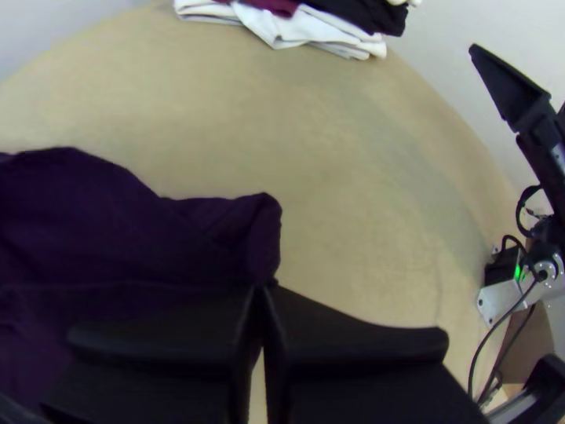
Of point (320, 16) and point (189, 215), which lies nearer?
point (189, 215)

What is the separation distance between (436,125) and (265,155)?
305 mm

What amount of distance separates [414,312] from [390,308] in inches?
1.31

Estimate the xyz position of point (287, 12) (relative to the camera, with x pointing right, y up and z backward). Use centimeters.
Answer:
(1.4, 26.7, -29.1)

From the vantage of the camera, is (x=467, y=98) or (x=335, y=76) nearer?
(x=335, y=76)

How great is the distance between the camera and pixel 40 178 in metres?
0.168

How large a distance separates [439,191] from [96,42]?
499 mm

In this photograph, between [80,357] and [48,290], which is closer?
[80,357]

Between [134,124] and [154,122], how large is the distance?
0.065 feet

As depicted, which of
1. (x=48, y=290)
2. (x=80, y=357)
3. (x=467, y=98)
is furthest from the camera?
(x=467, y=98)

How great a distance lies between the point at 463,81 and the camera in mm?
449

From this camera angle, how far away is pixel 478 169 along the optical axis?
37.0 cm

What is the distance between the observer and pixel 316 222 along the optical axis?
238mm

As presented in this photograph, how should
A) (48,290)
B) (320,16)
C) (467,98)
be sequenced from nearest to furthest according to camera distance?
1. (48,290)
2. (320,16)
3. (467,98)

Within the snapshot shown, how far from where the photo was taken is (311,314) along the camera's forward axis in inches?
2.45

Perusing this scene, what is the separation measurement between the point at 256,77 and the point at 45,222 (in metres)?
0.267

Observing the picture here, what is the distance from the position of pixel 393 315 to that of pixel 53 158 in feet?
1.142

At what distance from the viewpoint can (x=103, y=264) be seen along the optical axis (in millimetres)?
171

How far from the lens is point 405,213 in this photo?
275 millimetres

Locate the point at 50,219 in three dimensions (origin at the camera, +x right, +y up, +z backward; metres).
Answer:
(-0.187, -0.005, -0.161)

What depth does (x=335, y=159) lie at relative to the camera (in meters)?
0.272

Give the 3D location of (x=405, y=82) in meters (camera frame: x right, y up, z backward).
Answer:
(0.213, 0.218, -0.389)

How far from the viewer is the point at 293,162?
25.5cm
